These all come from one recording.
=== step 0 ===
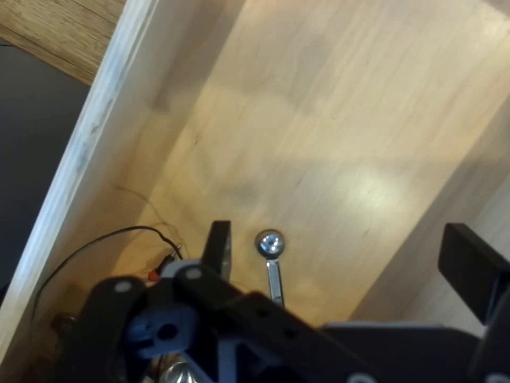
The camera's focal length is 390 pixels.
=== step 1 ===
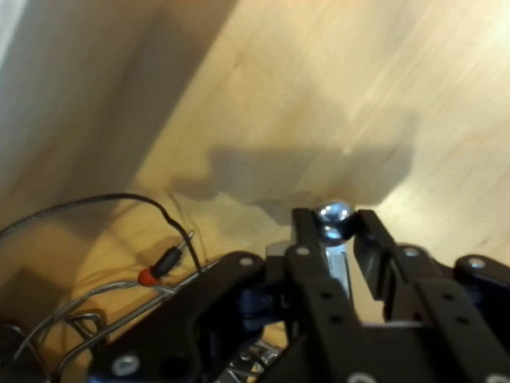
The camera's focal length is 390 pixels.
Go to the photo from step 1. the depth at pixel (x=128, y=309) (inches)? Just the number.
8.5

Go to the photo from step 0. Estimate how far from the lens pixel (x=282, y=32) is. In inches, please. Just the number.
10.2

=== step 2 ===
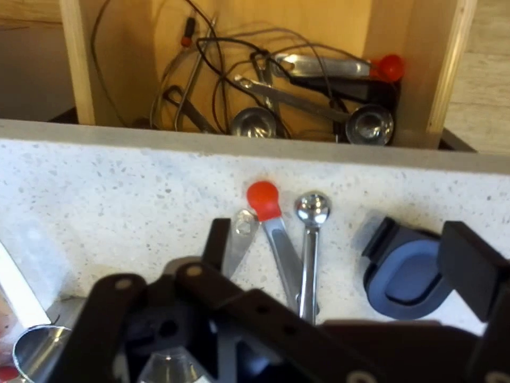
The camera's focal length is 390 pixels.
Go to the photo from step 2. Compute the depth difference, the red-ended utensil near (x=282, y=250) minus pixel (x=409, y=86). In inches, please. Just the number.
-3.5

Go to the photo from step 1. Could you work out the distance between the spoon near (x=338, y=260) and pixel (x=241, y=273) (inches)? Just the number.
2.7

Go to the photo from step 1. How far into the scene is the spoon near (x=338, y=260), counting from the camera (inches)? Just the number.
6.6

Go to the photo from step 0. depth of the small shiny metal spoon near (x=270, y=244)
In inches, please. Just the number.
11.9

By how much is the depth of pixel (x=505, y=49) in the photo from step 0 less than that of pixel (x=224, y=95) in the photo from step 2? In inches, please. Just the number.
4.5

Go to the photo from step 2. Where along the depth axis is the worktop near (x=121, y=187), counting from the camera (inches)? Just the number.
9.6

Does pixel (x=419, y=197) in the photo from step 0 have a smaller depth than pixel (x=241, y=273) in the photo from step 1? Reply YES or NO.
NO.

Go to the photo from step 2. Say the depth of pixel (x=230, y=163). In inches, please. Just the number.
9.2

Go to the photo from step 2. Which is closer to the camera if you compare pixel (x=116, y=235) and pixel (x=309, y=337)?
pixel (x=309, y=337)

